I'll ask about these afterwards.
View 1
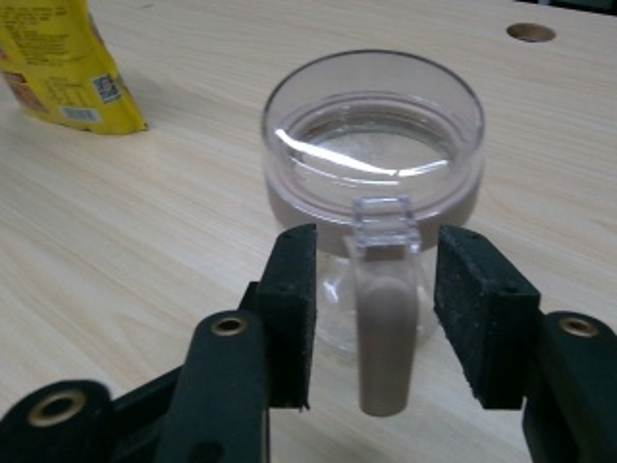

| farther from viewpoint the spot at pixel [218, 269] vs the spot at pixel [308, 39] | spot at pixel [308, 39] |
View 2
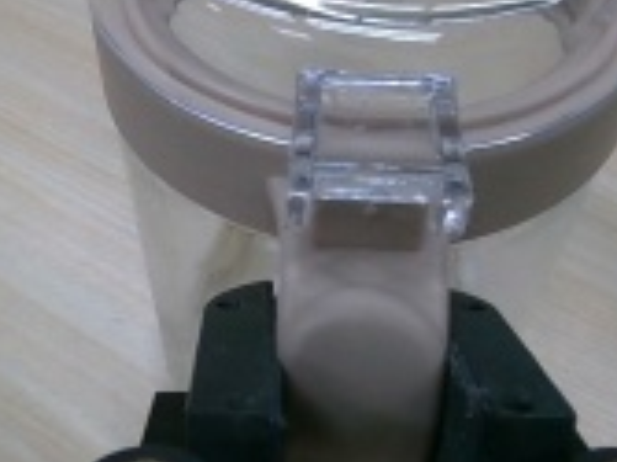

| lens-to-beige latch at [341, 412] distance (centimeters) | 8.5 |
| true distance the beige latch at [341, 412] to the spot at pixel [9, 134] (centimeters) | 17.4 |
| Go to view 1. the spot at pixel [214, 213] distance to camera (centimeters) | 27.4 |
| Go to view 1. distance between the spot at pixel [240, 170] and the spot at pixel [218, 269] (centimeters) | 8.8 |
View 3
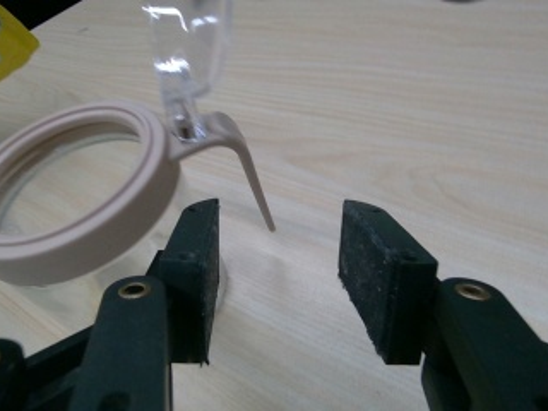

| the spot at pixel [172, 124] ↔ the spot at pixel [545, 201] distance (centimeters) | 19.2 |
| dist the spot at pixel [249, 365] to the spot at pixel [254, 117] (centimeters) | 18.6 |
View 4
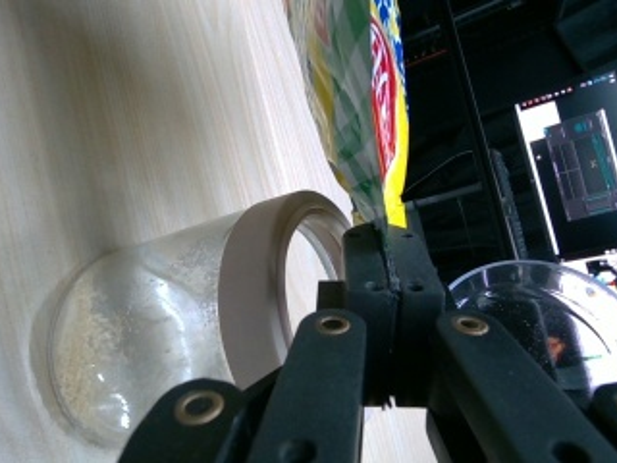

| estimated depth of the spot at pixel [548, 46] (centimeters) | 179.6 |
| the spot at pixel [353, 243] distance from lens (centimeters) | 10.2 |
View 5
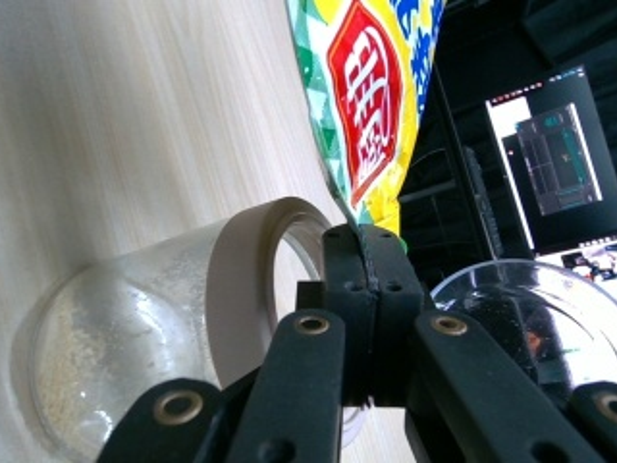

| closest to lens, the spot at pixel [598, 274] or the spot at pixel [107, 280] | spot at pixel [107, 280] |
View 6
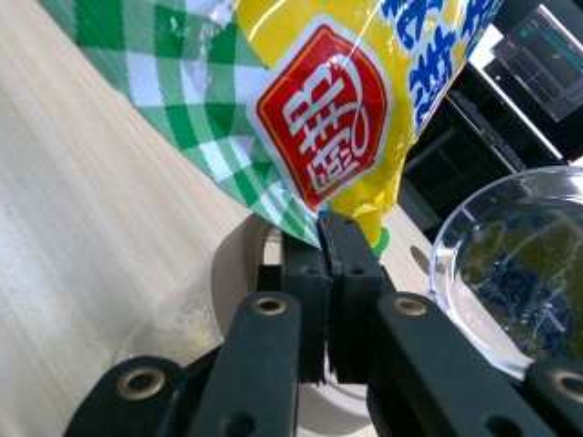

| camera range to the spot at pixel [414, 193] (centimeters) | 185.9 |
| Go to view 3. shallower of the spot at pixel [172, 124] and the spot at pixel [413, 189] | spot at pixel [172, 124] |
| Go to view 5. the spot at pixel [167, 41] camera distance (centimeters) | 26.3 |
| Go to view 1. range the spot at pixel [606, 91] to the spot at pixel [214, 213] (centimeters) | 33.4 |
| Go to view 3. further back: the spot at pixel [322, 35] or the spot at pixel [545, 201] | spot at pixel [322, 35] |
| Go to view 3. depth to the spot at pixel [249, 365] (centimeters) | 16.5 |
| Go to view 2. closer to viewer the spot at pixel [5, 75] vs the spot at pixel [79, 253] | spot at pixel [79, 253] |
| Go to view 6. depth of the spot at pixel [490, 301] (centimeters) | 15.6 |
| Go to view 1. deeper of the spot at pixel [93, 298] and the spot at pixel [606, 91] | spot at pixel [606, 91] |
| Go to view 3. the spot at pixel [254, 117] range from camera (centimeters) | 28.8 |
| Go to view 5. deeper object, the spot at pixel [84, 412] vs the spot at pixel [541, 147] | spot at pixel [541, 147] |
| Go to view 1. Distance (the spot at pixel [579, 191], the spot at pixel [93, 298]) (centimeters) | 29.9 |
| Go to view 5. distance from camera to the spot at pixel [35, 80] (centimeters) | 17.4 |
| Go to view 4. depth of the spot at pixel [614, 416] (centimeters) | 5.1 |
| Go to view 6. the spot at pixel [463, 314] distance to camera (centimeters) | 15.5 |
